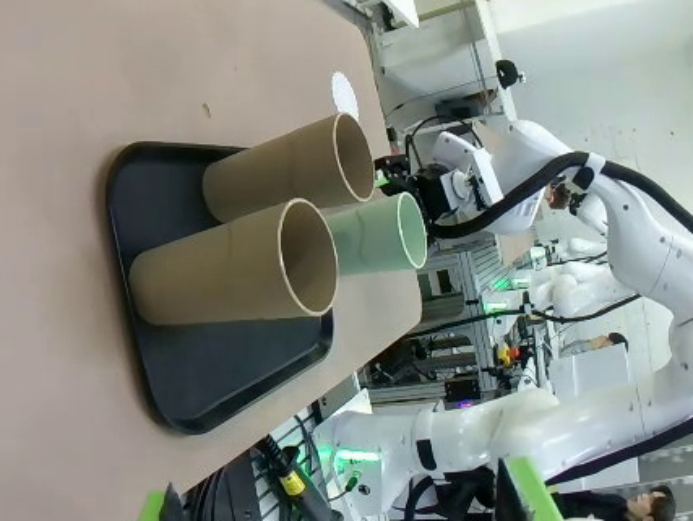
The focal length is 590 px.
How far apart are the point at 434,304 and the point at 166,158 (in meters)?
2.29

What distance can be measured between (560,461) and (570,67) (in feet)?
12.26

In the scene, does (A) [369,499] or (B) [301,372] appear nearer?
(B) [301,372]

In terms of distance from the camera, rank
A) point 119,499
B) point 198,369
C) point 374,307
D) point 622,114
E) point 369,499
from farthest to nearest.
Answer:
1. point 622,114
2. point 369,499
3. point 374,307
4. point 198,369
5. point 119,499

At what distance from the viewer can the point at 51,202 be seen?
393 millimetres

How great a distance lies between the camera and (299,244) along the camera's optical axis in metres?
0.46

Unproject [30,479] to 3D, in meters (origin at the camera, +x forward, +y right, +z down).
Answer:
(0.338, -0.214, 0.147)

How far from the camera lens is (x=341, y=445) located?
104.3cm

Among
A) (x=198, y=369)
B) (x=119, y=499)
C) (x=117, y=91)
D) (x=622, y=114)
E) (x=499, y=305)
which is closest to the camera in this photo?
(x=119, y=499)

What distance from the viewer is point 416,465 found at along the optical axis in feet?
3.37

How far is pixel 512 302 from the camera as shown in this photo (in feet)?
8.12

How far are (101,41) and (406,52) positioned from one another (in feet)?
11.05

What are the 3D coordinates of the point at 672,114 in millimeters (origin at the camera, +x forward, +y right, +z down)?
(3702, 2346, -1059)

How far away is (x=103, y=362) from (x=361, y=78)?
0.72 meters

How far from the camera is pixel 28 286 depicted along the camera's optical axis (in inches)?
14.42

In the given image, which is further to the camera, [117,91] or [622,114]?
[622,114]

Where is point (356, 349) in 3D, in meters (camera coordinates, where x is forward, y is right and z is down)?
(0.822, 0.014, 0.126)

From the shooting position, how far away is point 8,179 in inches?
14.17

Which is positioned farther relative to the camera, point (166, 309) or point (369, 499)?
point (369, 499)

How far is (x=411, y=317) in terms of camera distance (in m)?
1.04

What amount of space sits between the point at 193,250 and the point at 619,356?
8.137 ft

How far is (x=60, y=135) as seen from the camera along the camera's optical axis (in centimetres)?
40.6

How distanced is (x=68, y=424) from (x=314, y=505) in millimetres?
575
